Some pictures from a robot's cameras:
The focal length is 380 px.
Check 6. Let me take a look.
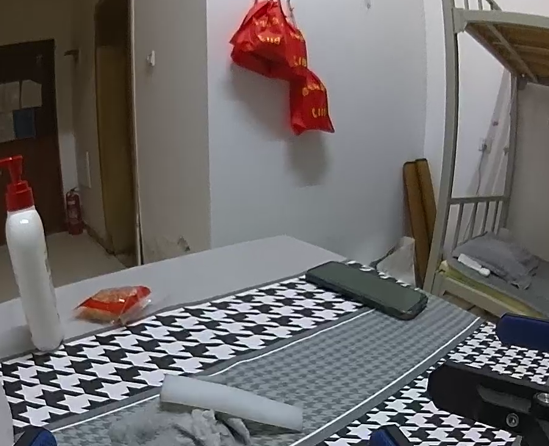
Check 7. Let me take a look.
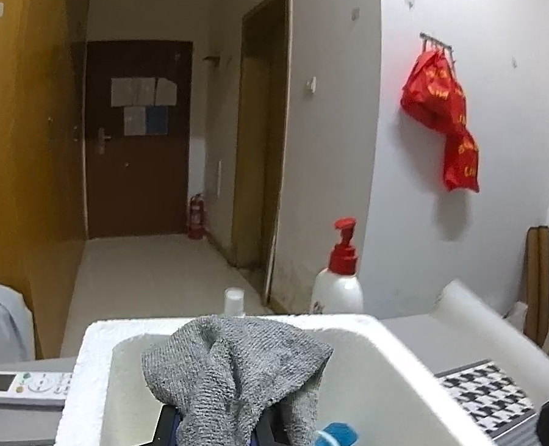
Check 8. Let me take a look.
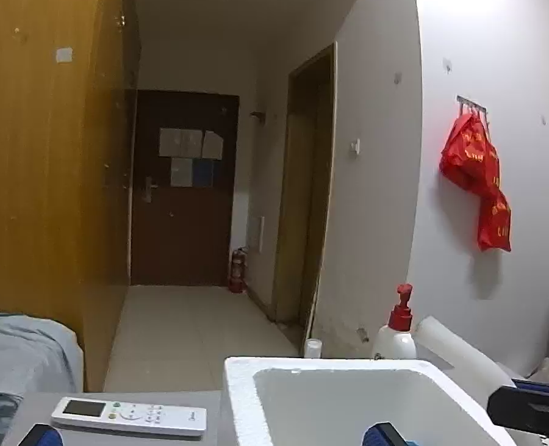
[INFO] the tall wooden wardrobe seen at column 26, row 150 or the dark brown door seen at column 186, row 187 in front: The tall wooden wardrobe
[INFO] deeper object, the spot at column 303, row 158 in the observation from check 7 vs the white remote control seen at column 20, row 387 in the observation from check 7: The spot at column 303, row 158 in the observation from check 7
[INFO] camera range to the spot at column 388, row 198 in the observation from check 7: 1.49 m
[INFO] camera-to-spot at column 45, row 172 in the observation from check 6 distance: 3.23 m
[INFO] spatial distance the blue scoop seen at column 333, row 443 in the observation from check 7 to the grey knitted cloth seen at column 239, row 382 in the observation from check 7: 0.11 m
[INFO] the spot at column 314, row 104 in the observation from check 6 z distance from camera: 1.57 m
